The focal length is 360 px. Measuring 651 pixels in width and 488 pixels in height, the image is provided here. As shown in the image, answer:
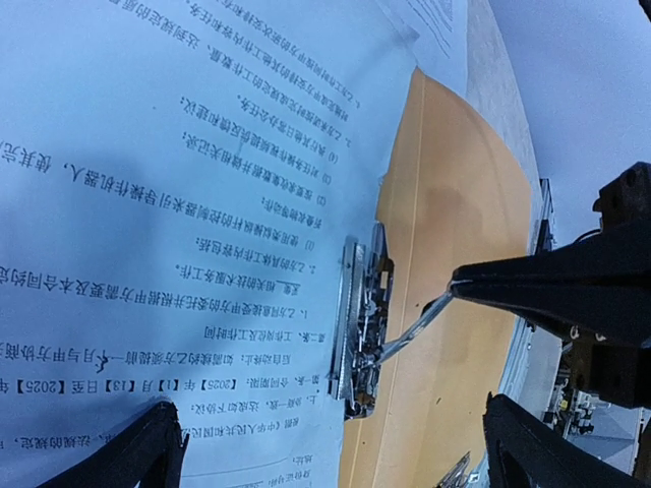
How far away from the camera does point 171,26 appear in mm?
87

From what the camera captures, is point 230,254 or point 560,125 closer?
point 230,254

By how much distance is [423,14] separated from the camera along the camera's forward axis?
0.748 ft

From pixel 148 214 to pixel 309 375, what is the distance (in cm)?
8.6

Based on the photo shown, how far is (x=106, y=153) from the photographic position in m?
0.078

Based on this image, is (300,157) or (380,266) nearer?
(300,157)

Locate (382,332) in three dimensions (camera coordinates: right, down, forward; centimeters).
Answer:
(2.6, 4.0, 15.8)

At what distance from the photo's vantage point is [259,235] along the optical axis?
0.384ft

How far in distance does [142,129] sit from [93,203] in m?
0.024

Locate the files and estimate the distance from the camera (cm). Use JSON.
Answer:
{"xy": [183, 183], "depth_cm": 9.6}

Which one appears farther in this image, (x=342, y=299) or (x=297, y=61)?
(x=342, y=299)

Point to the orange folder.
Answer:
(458, 234)

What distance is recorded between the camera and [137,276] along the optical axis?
0.086 m

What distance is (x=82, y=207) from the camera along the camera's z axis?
0.075m

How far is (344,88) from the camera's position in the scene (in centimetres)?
14.3

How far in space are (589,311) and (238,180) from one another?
0.121m

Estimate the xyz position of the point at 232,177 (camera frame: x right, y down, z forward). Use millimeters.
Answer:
(-29, -21, 108)

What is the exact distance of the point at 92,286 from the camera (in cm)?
7.7

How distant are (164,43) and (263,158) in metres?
0.050

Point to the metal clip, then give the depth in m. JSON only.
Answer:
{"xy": [361, 315], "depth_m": 0.151}
